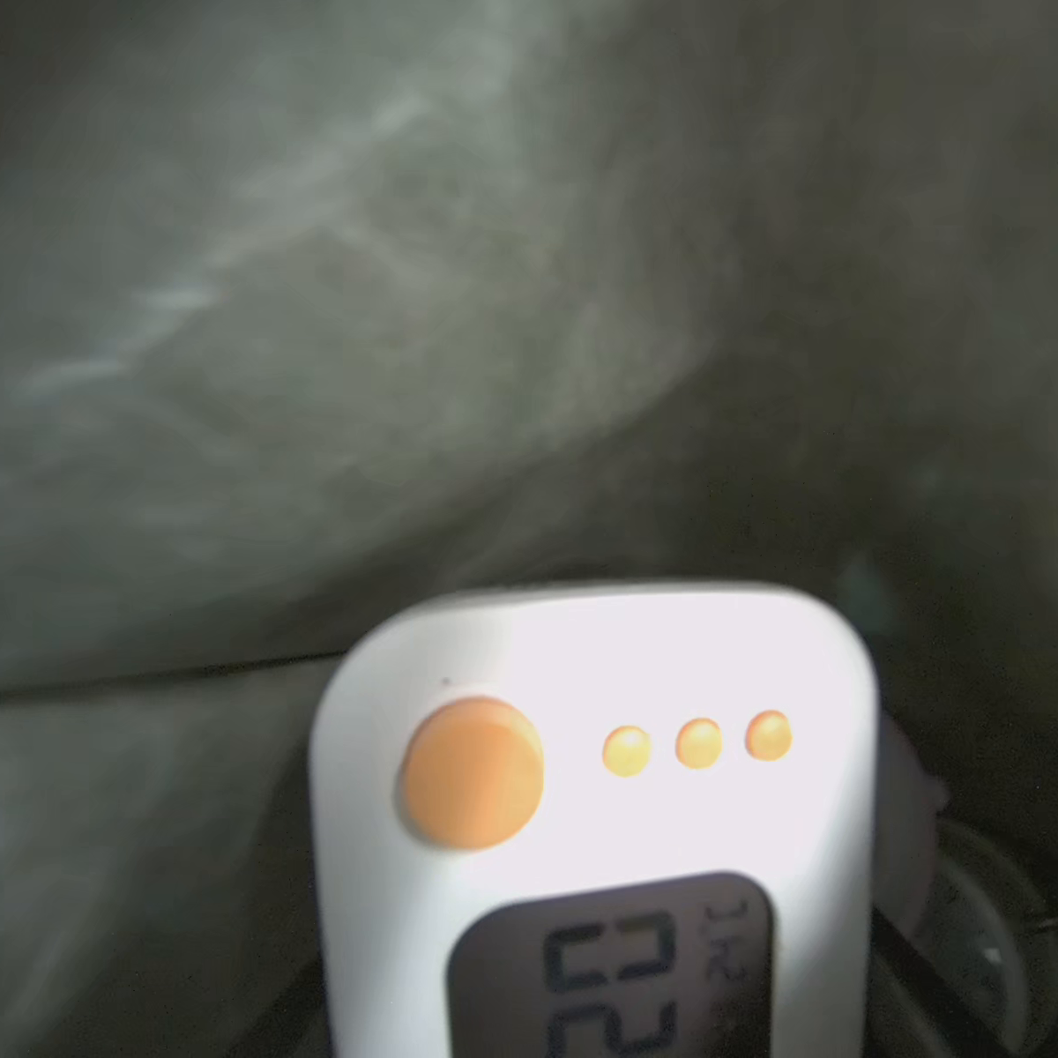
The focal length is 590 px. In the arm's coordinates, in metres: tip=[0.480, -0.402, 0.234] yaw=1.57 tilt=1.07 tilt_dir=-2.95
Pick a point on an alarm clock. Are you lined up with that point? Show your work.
Alarm clock: at (596, 762)
Going straight down, the gripper lands at: (569, 883)
Gap right in the image ≈ 0.016 m
Gap up in the image ≈ 0.007 m
Image right, in the arm's axes = (cos(yaw), sin(yaw)) = (cos(1.57), sin(1.57)) = (0.001, 1.000)
Image up, in the arm's axes = (-sin(yaw), cos(yaw)) = (-1.000, 0.001)
Move = gap right · image right + gap up · image up = 0.016 · (0.001, 1.000) + 0.007 · (-1.000, 0.001) = (-0.007, 0.016) m
New position = tip + move = (0.480, -0.402) + (-0.007, 0.016) = (0.473, -0.386) m
Distance to move = √((-0.007)² + 0.016²) = 0.017 m
Lined up (within 0.02 m)? 0.017 < 0.02, so yes
